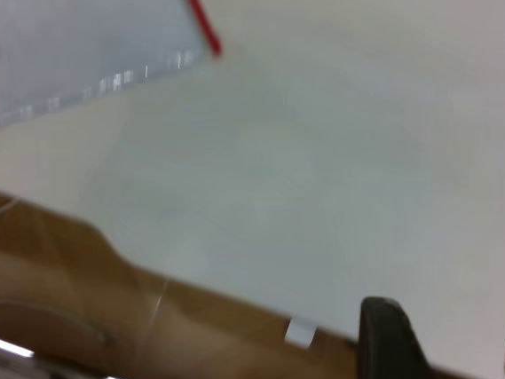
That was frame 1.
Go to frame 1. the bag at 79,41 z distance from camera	532 mm
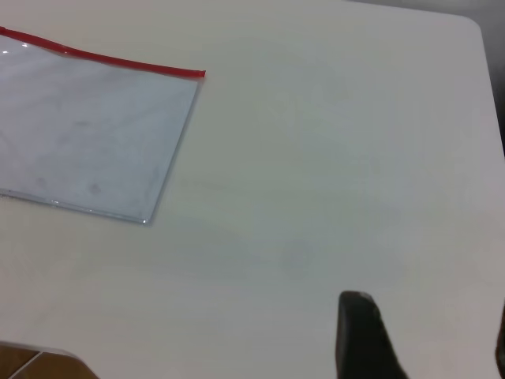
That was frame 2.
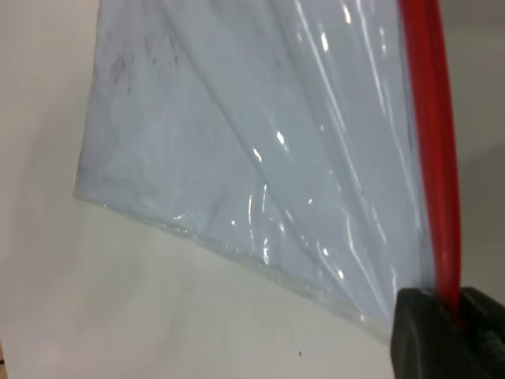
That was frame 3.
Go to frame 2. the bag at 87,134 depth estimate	575 mm
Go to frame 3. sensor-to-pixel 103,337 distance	235 mm
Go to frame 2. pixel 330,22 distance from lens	701 mm
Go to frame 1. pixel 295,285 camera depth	486 mm
